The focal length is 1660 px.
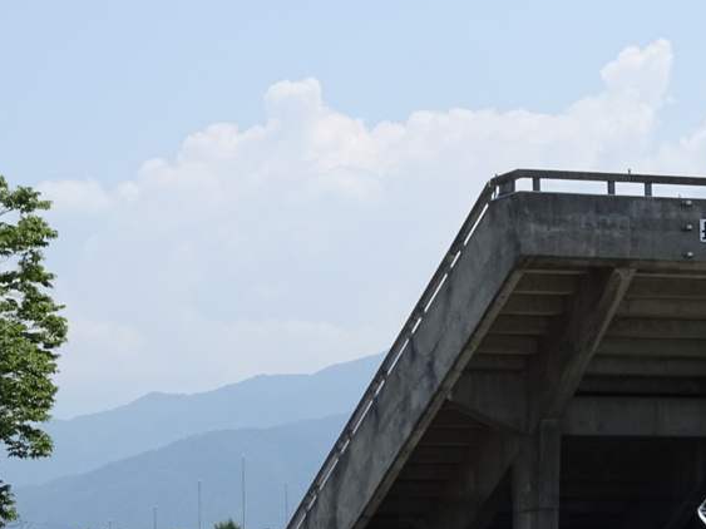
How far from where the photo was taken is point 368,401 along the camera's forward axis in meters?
32.0

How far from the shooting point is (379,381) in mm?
31741

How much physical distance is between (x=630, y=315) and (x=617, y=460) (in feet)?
20.5

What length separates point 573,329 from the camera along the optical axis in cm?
2947

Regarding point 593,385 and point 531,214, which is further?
point 593,385

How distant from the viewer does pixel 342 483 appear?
3285 cm

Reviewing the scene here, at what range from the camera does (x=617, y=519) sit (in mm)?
37573

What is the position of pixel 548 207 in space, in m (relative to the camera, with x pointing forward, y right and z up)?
(27.29, 3.19, 0.93)

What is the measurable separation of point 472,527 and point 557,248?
9.07 meters

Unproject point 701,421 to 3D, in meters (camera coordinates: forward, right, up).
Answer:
(32.78, 6.84, -3.09)

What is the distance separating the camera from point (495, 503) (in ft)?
112

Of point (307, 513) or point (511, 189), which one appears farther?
point (307, 513)

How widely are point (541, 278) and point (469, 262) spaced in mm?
1259

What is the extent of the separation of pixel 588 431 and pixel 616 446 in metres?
3.02

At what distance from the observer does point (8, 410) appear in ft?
86.8

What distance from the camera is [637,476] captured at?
36.1 meters

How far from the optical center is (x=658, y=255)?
27.7 metres

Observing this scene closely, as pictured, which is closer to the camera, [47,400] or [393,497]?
[47,400]

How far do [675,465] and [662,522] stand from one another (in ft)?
5.69

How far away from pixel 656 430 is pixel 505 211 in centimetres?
743

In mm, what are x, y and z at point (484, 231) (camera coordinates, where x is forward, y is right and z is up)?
(28233, 2224, 559)
